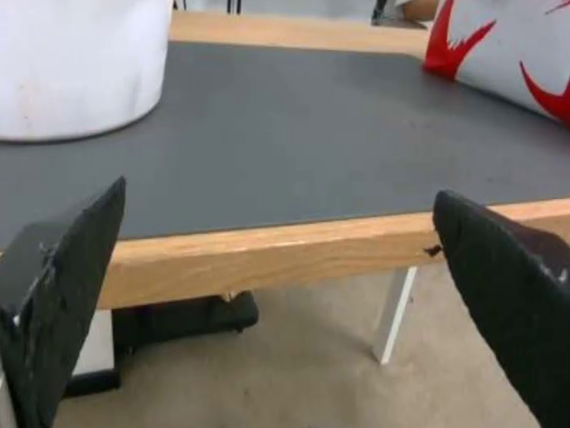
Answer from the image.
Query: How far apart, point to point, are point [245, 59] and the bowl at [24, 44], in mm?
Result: About 317mm
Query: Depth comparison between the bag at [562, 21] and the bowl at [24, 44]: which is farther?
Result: The bag
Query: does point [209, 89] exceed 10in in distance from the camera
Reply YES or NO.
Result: YES
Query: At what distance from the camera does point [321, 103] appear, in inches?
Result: About 16.9in
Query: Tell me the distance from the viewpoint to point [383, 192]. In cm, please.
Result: About 30.3cm
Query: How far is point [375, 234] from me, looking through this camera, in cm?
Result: About 26.6cm
